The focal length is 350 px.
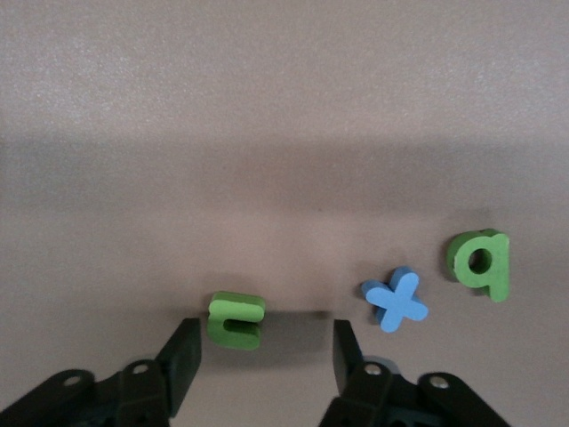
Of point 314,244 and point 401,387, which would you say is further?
point 314,244

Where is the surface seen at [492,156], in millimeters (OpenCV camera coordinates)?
(87, -26, 144)

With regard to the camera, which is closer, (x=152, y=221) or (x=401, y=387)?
(x=401, y=387)

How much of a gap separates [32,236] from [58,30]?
0.272ft

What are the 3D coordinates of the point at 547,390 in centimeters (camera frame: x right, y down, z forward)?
(13.2, 8.8, 17.5)

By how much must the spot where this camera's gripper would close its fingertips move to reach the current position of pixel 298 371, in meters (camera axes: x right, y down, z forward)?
(0.016, 0.013, 0.003)

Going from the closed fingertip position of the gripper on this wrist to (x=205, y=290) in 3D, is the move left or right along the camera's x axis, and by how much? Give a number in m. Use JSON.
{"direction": "left", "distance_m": 0.026}

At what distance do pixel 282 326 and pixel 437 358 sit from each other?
79 millimetres

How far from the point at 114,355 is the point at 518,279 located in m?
0.19

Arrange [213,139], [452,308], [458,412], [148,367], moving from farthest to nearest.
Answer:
[452,308]
[213,139]
[148,367]
[458,412]

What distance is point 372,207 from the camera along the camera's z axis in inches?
5.81

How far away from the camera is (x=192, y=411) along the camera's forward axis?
0.17m

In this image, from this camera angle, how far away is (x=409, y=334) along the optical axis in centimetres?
16.4

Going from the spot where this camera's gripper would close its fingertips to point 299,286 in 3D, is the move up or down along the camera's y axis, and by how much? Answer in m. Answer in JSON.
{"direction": "up", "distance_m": 0.031}

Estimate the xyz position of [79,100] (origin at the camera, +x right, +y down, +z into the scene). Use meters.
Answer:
(-0.081, -0.045, 0.133)

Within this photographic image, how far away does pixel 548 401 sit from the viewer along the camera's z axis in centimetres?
17.6

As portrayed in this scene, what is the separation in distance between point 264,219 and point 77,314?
0.10 meters

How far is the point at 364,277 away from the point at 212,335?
7.2cm

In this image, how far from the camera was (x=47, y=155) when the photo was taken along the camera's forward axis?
137 millimetres

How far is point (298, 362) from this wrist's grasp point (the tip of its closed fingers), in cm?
1.7

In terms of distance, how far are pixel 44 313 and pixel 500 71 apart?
220 mm

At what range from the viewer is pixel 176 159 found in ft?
0.46

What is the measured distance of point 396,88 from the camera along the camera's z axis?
0.446ft

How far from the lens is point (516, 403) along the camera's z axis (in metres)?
0.18

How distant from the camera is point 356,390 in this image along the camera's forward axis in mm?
101

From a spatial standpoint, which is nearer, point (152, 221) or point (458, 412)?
point (458, 412)

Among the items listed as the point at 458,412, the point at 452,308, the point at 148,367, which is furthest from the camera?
the point at 452,308
